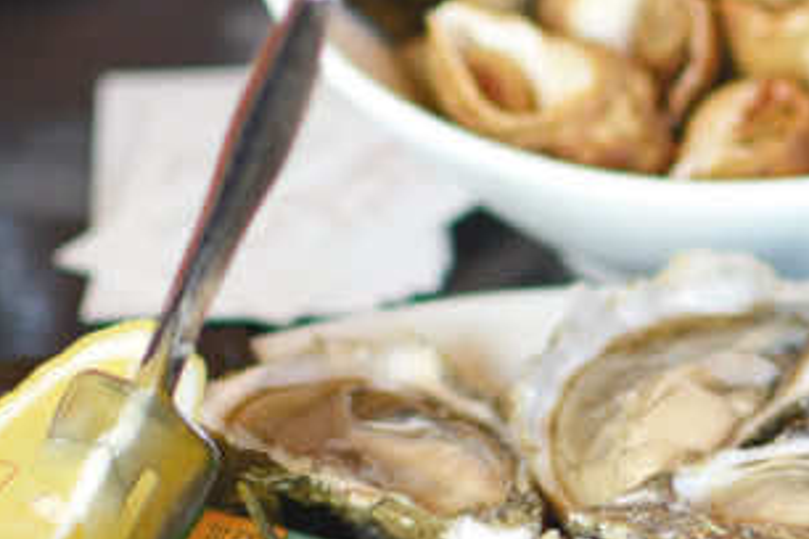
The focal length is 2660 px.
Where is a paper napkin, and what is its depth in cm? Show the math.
Location: (294, 233)
Edge pixels: (93, 180), (448, 233)
Size in the image = sqrt((448 - 93)^2 + (233 - 180)^2) = 359 px
Real size ≈ 8.2 cm
Distance from the camera = focal length * real size / size in the image = 2660 * 8.2 / 359 = 60.8 cm
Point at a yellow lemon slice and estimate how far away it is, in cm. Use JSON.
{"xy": [6, 455], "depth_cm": 46.3}
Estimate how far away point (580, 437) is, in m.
0.49
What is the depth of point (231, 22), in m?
0.70
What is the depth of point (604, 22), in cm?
55.2
